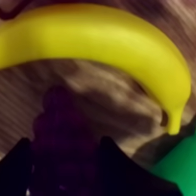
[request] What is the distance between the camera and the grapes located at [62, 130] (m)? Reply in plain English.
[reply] The distance between the lens and the grapes located at [62, 130] is 0.113m.
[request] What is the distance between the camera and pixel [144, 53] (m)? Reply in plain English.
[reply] The distance between the lens and pixel [144, 53] is 0.098m.
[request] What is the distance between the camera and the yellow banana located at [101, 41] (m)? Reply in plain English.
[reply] The distance between the lens and the yellow banana located at [101, 41] is 0.095m.
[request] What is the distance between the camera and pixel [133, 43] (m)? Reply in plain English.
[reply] The distance between the lens and pixel [133, 43] is 0.096m.
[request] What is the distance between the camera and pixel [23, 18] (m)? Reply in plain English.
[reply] The distance between the lens and pixel [23, 18] is 0.096m.
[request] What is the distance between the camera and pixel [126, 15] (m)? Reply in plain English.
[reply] The distance between the lens and pixel [126, 15] is 0.099m.
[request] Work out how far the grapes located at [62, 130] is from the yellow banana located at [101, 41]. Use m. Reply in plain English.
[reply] Taking depth into account, the grapes located at [62, 130] and the yellow banana located at [101, 41] are 0.054m apart.
